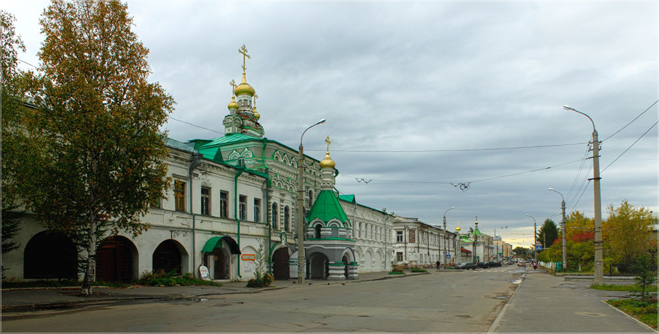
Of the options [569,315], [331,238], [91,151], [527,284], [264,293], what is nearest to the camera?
[569,315]

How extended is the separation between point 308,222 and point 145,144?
21014 millimetres

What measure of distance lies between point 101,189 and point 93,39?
504 centimetres

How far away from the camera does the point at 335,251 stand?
34750mm

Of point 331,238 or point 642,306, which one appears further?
point 331,238

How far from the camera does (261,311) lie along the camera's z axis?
1327 centimetres

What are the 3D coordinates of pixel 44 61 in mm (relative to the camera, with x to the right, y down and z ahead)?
(-9060, -3362, 15758)

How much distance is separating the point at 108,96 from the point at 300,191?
1299cm

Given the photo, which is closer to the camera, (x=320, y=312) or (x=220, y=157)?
(x=320, y=312)

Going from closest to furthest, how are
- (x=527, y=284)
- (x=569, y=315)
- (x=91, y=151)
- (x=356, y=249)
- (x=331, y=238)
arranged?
1. (x=569, y=315)
2. (x=91, y=151)
3. (x=527, y=284)
4. (x=331, y=238)
5. (x=356, y=249)

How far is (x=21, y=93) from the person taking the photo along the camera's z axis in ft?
50.1

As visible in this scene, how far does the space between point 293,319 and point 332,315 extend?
4.01ft

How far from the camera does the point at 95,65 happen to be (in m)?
16.3

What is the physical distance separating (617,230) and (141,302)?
38876mm

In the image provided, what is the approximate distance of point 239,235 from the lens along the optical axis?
29109mm

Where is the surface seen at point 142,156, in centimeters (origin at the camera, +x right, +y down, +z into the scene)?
(-609, -33, 1616)

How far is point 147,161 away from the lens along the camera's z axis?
1662 cm

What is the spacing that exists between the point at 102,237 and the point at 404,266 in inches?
2019

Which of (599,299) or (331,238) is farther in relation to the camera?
(331,238)

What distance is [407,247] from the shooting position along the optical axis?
69.5 m

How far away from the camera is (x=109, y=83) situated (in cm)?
1653

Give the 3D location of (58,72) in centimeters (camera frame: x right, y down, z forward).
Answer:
(-848, -297, 1555)

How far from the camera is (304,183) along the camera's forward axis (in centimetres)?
3816
